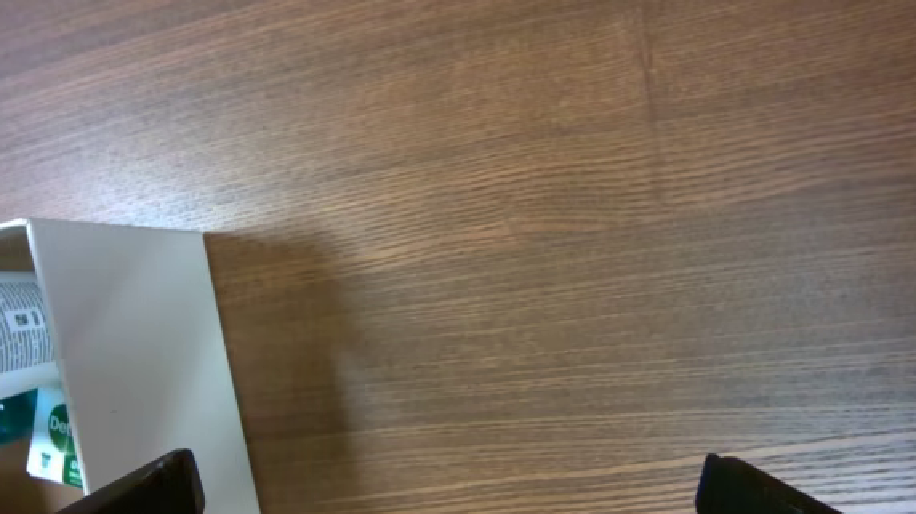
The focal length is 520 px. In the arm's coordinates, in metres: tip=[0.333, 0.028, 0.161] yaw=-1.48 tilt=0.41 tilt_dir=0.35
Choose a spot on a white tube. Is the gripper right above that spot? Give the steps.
White tube: pixel (4, 338)
Going straight down, the gripper lands at: (502, 343)
Offset right in the picture: about -0.190 m
Offset up in the picture: about 0.011 m
Picture right, in the arm's axes = (cos(yaw), sin(yaw)) = (cos(-1.48), sin(-1.48)) = (0.091, -0.996)
Picture up, in the arm's axes = (-sin(yaw), cos(yaw)) = (0.996, 0.091)
Move = offset right * picture right + offset up * picture up = -0.190 * (0.091, -0.996) + 0.011 * (0.996, 0.091) = (-0.006, 0.190) m
Goal = tip + move = (0.333, 0.028) + (-0.006, 0.190) = (0.327, 0.218) m
Distance to move = sqrt((-0.006)^2 + 0.190^2) = 0.190 m
Lined up (within 0.02 m)? 0.190 >= 0.02, so no
